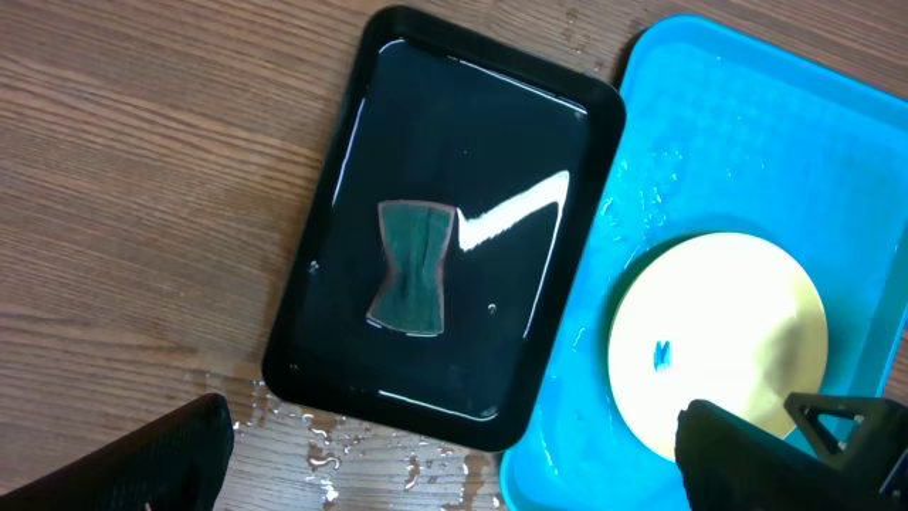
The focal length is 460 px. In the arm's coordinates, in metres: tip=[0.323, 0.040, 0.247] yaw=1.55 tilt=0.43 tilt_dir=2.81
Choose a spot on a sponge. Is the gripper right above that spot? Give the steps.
Sponge: pixel (413, 267)
Going straight down, the gripper lands at: (409, 289)
Offset right in the picture ≈ 0.003 m
Offset up in the picture ≈ 0.016 m
Picture right, in the arm's axes = (cos(yaw), sin(yaw)) = (cos(1.55), sin(1.55)) = (0.021, 1.000)
Picture up, in the arm's axes = (-sin(yaw), cos(yaw)) = (-1.000, 0.021)
Move = offset right × picture right + offset up × picture up = 0.003 × (0.021, 1.000) + 0.016 × (-1.000, 0.021) = (-0.016, 0.003) m
Target = tip + move = (0.323, 0.040) + (-0.016, 0.003) = (0.307, 0.043) m
Length of the move = √((-0.016)² + 0.003²) = 0.016 m
Lined up (within 0.02 m)? 0.016 < 0.02, so yes
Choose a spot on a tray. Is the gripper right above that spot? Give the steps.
Tray: pixel (738, 85)
Going straight down, the gripper lands at: (409, 289)
Offset right in the picture ≈ 0.263 m
Offset up in the picture ≈ 0.160 m
Picture right, in the arm's axes = (cos(yaw), sin(yaw)) = (cos(1.55), sin(1.55)) = (0.021, 1.000)
Picture up, in the arm's axes = (-sin(yaw), cos(yaw)) = (-1.000, 0.021)
Move = offset right × picture right + offset up × picture up = 0.263 × (0.021, 1.000) + 0.160 × (-1.000, 0.021) = (-0.154, 0.266) m
Target = tip + move = (0.323, 0.040) + (-0.154, 0.266) = (0.169, 0.306) m
Length of the move = √((-0.154)² + 0.266²) = 0.307 m
Lined up (within 0.02 m)? 0.307 ≥ 0.02, so no
